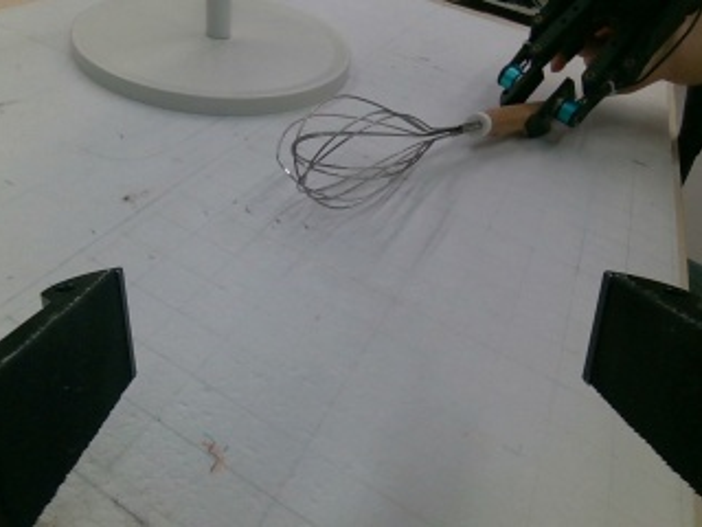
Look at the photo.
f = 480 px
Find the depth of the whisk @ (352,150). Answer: 297mm
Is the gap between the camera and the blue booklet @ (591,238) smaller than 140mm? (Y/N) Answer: not in view
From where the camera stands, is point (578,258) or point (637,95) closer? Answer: point (578,258)
